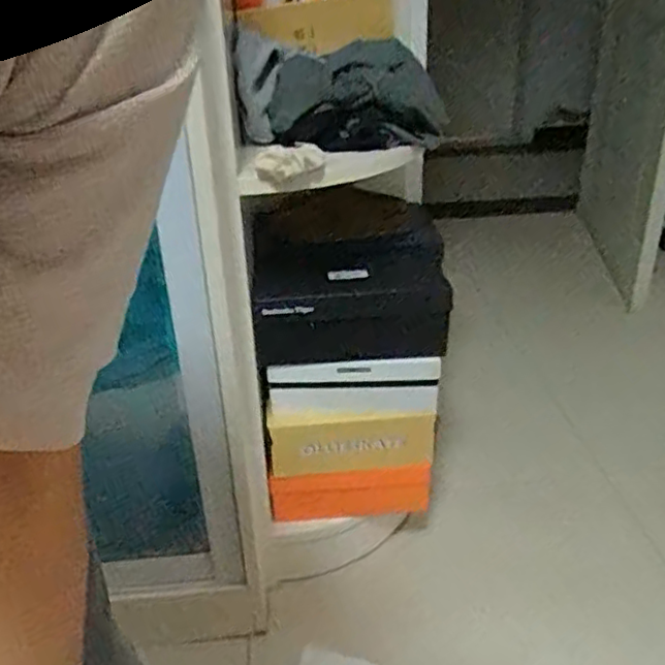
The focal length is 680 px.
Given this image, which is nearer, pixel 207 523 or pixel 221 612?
pixel 207 523

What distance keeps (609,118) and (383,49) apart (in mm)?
1448

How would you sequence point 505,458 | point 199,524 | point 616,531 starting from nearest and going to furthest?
point 199,524
point 616,531
point 505,458

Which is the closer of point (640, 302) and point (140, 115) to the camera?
point (140, 115)

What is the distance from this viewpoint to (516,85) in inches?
100.00

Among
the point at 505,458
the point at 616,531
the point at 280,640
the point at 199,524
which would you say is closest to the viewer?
the point at 199,524

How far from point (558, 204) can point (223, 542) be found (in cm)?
186.6

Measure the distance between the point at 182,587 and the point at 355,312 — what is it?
53.8 cm

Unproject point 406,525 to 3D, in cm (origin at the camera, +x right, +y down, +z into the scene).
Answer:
(15.2, 39.5, 139.2)

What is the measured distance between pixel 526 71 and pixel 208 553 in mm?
2102

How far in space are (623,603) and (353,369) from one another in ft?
2.285

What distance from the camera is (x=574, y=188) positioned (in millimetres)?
2442

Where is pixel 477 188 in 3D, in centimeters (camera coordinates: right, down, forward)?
(56.0, -55.6, 261.5)

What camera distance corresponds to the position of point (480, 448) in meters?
1.988

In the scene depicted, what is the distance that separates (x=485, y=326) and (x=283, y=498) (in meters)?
1.174

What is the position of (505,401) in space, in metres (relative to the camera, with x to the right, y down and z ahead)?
(0.512, 0.203, 2.006)

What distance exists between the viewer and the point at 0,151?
245 millimetres

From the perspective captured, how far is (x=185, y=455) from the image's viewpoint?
1000 millimetres

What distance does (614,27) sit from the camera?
6.564 feet

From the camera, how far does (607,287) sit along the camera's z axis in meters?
2.150

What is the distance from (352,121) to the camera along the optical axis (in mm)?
979

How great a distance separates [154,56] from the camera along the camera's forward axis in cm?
25.0

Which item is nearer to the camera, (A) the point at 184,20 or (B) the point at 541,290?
(A) the point at 184,20
